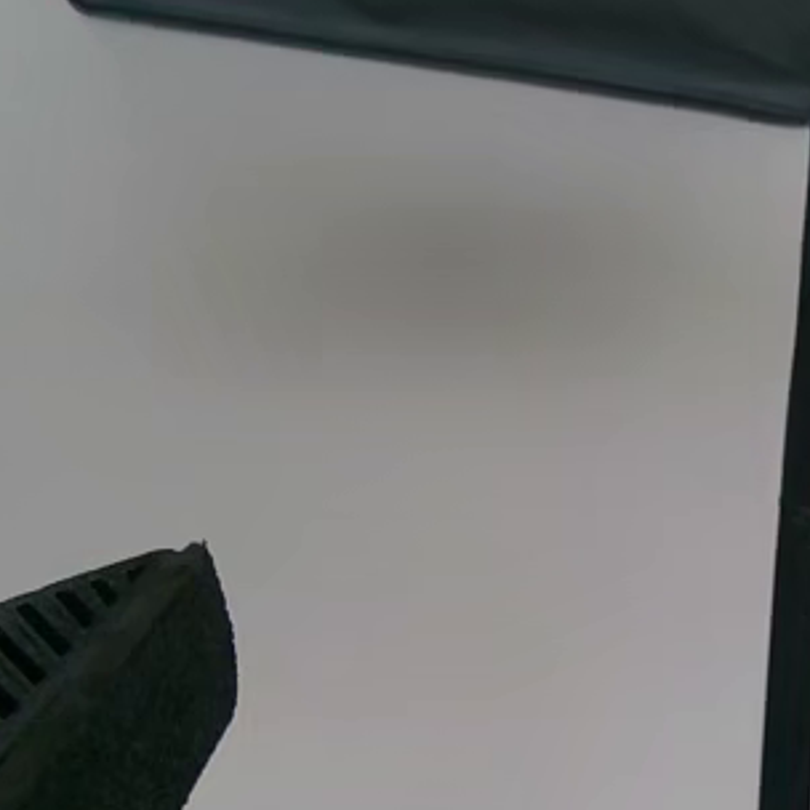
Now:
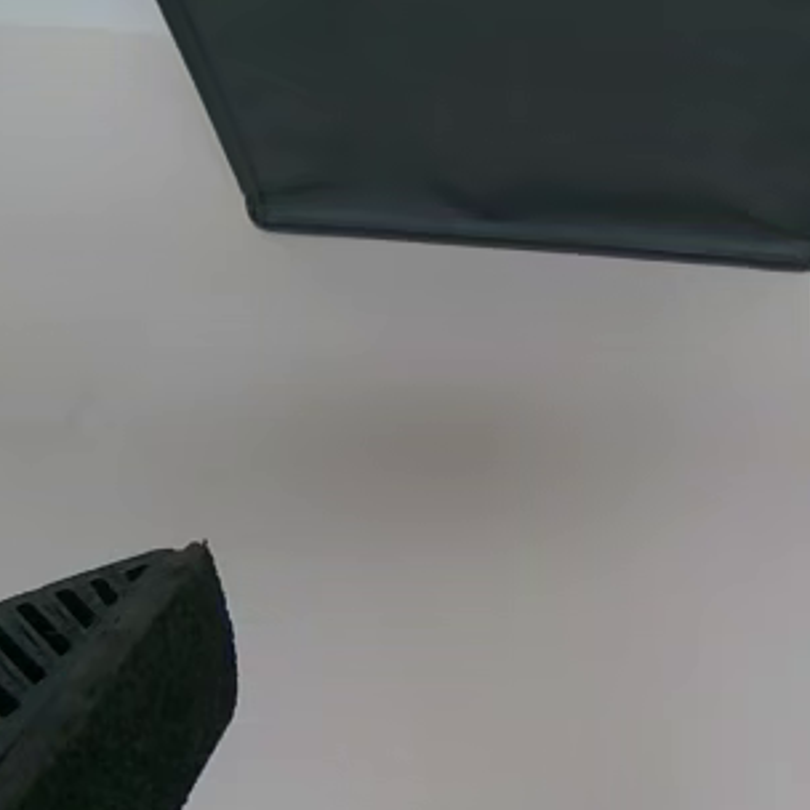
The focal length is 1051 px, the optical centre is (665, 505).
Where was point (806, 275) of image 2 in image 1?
[802, 133]
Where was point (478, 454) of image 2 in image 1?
[349, 350]
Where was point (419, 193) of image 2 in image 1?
out of view
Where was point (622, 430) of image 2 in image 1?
[540, 330]
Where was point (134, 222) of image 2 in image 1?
out of view
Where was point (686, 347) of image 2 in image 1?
[634, 222]
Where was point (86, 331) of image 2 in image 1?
out of view
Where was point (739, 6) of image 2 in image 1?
out of view
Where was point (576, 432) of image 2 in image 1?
[480, 330]
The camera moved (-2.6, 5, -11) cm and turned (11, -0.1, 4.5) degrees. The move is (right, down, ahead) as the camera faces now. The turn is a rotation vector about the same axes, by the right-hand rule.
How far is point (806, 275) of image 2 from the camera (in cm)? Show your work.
In image 1: (802, 133)
Lens distortion: small
With the camera's turn undone = (802, 133) rotated by (-11, 0.1, -4.5) degrees = (777, 339)
Shift in y = 339 - 275 = 64 px
Pixels from centre = 339 - 505 = -166 px
Depth = (focal length × move down - pixels from centre × move ahead) / shift = (1051 × 5 - (-166) × (-11)) / 64 = (5255 - 1826) / 64 = 3429 / 64 = 53.6 cm
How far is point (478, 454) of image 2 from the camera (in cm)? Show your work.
In image 1: (349, 350)
Lens distortion: small
With the camera's turn undone = (349, 350) rotated by (-11, 0.1, -4.5) degrees = (350, 578)
Shift in x = 350 - 478 = -128 px
Pixels from centre = 350 - 665 = -315 px
Depth = (focal length × move right - pixels from centre × move ahead) / shift = (1051 × (-2.6) - (-315) × (-11)) / (-128) = (-2732.6 - 3465) / (-128) = -6197.6 / (-128) = 48.4 cm
